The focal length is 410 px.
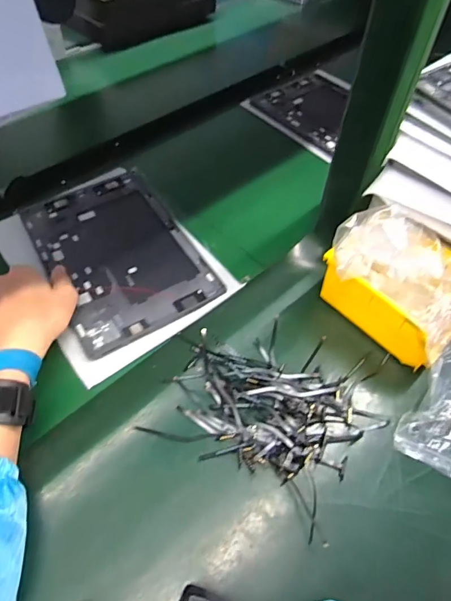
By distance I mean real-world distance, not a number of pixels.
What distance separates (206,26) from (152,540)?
1031mm

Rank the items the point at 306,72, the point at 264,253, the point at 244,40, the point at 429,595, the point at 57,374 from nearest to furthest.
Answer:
1. the point at 429,595
2. the point at 57,374
3. the point at 264,253
4. the point at 306,72
5. the point at 244,40

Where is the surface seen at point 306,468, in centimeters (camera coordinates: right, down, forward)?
(7.0, 14.6, 35.2)

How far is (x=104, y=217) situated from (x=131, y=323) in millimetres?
175

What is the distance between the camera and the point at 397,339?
0.398 metres

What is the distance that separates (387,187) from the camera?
42.4 centimetres

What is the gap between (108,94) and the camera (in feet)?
2.910

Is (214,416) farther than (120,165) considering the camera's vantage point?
No

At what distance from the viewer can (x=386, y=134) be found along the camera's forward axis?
0.381m

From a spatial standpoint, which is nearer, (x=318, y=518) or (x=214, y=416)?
(x=318, y=518)

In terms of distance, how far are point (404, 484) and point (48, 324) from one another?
0.350m

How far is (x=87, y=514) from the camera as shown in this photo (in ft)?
1.089

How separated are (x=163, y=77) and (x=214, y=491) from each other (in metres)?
0.923

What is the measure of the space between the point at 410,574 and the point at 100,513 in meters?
0.251

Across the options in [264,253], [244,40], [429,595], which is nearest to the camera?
[429,595]

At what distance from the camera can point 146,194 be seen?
1.845 feet

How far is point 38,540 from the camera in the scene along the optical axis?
1.036ft

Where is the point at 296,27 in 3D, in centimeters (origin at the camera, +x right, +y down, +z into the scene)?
(17.6, -67.7, 100.8)

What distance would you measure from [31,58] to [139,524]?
48.3 centimetres

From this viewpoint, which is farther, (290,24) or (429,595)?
(290,24)

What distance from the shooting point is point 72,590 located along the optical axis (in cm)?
30.6

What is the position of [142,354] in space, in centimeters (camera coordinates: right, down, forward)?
(-8.5, 5.5, 41.5)

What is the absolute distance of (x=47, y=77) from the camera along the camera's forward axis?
47.5cm
